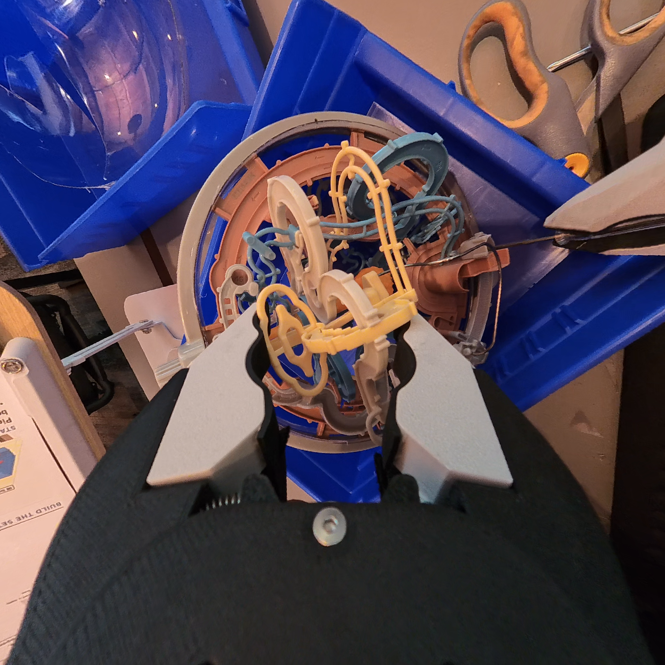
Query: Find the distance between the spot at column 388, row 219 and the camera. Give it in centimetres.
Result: Somewhere near 11.6 cm.
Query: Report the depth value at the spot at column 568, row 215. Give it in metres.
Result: Maybe 0.135 m.
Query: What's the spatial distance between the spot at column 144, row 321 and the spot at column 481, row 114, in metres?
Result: They're about 0.412 m apart.
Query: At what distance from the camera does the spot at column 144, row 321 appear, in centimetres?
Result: Close to 37.3 cm.
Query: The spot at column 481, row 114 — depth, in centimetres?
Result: Somewhere near 15.4 cm.
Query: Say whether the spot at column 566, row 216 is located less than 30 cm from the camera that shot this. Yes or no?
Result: yes
